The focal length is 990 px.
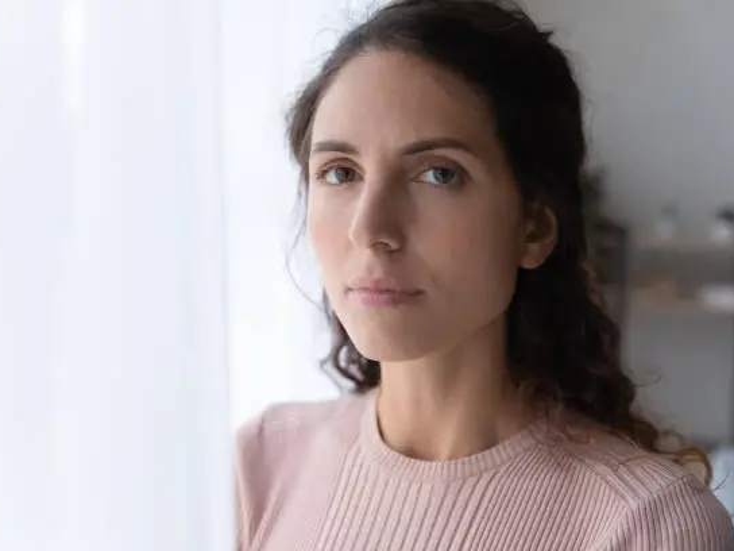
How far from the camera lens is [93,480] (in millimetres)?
596

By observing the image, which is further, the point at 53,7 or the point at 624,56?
the point at 624,56

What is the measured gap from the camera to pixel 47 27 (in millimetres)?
550

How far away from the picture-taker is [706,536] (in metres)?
0.71

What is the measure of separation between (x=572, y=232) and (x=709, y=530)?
0.26 meters

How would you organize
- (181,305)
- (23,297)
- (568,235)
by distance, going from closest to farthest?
(23,297)
(181,305)
(568,235)

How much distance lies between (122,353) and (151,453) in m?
0.07

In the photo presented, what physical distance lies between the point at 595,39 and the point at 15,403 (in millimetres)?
2773

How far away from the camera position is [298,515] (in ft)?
2.78

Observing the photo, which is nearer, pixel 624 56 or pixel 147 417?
pixel 147 417

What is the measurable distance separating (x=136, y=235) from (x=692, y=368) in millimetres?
2713

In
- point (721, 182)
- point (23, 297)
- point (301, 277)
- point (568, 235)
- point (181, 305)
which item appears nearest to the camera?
point (23, 297)

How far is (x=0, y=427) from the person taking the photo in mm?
536

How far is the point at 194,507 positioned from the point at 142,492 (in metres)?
0.05

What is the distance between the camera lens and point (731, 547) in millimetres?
731

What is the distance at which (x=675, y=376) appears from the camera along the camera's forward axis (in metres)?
3.08

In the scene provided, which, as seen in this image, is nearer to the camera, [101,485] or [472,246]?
[101,485]

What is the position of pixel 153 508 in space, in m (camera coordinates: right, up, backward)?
(-0.14, -0.15, -0.64)

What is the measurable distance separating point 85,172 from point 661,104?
268 centimetres

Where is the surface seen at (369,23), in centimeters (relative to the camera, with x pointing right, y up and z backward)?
(0, 20, -79)

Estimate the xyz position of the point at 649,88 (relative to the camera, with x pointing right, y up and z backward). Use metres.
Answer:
(0.85, 0.56, -3.01)

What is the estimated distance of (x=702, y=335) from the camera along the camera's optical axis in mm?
3040

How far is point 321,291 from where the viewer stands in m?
1.04
